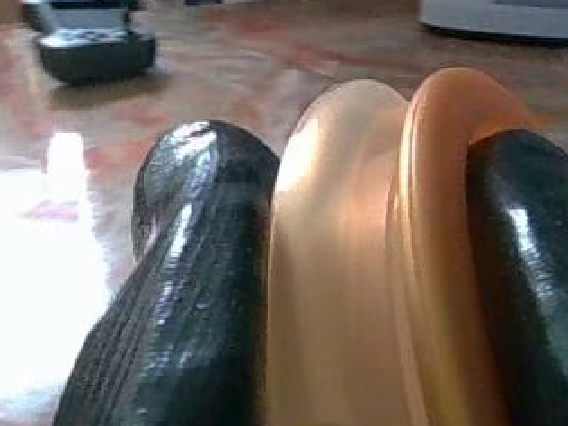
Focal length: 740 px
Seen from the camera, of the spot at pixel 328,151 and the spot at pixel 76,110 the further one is the spot at pixel 76,110.
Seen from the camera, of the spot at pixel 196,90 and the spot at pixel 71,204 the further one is the spot at pixel 196,90.
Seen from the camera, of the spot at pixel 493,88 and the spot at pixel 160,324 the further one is the spot at pixel 493,88.
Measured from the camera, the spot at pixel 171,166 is 9.2 cm away.
